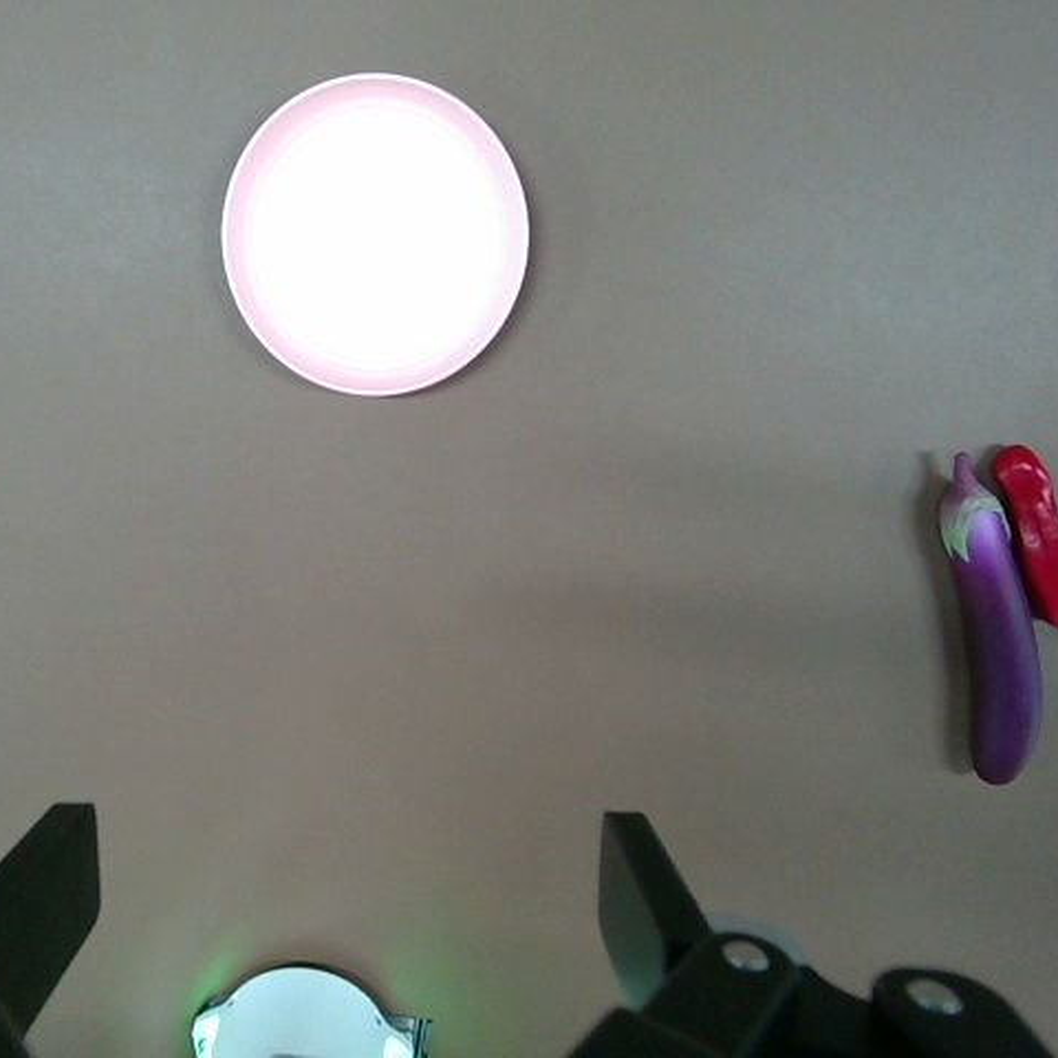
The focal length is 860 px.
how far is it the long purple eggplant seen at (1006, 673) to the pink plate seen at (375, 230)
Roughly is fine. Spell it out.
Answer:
Five hundred thirty-two millimetres
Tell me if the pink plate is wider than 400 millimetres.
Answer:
No
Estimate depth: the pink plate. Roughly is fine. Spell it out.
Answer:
Five hundred sixty-three millimetres
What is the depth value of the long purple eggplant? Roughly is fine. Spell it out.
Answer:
Five hundred ninety-three millimetres
